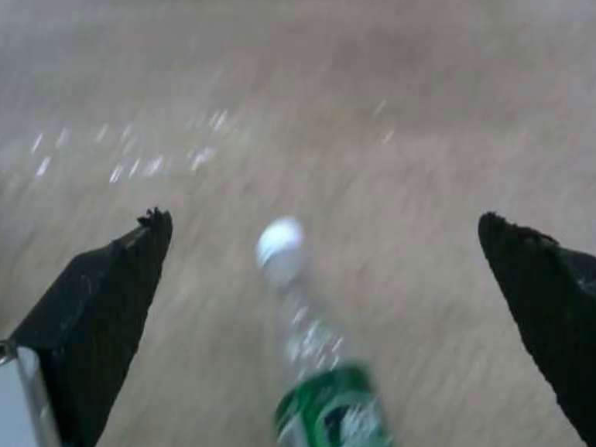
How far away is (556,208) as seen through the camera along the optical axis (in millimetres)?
328

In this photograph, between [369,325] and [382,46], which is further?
[382,46]

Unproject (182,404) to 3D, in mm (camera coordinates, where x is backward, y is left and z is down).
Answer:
(-245, 76, 89)

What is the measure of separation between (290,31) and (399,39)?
0.394 ft

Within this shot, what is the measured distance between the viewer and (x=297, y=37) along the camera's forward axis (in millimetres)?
409

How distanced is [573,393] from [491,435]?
187 millimetres

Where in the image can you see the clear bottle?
[326, 395]

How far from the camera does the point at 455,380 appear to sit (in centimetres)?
26.0

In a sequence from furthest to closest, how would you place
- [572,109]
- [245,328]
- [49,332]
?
1. [572,109]
2. [245,328]
3. [49,332]

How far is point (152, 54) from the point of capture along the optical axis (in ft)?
1.269

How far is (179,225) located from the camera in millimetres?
303

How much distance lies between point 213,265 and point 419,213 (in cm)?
17.4

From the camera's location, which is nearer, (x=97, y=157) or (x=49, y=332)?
(x=49, y=332)

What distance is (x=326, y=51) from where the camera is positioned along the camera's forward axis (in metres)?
0.402

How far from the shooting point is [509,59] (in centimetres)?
41.1

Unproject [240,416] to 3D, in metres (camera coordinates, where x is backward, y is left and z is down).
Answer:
(-0.243, 0.038, 0.094)

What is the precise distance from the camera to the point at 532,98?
1.263 ft

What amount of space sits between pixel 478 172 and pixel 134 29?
0.366 meters
